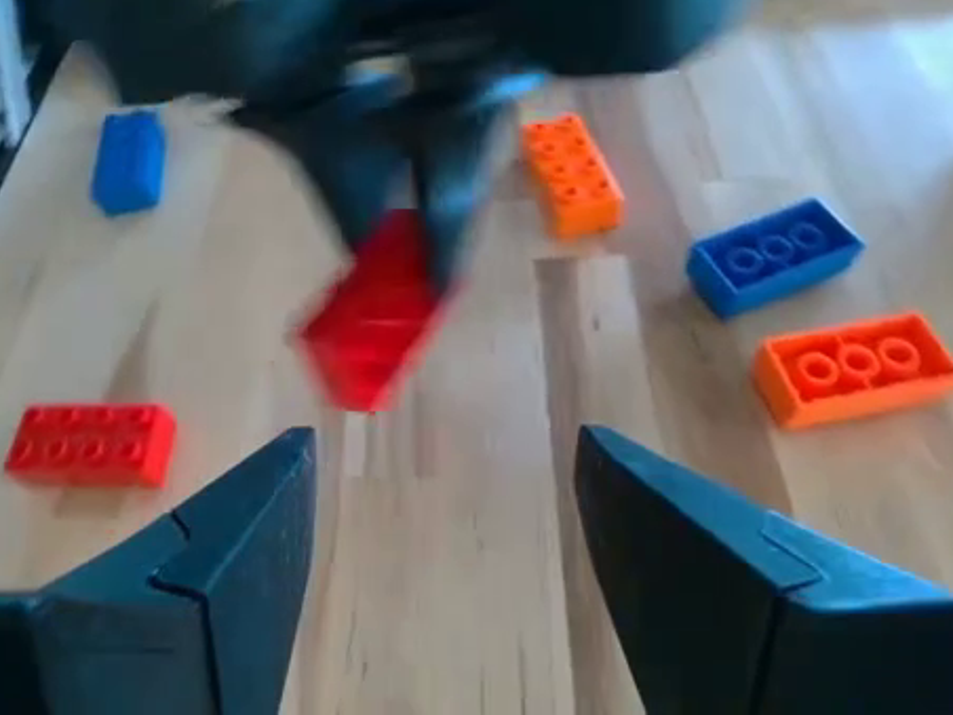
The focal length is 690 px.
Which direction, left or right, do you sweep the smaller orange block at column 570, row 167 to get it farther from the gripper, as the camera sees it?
right
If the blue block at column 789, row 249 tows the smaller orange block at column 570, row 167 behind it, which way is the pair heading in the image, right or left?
right
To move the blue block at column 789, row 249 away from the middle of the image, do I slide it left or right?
right
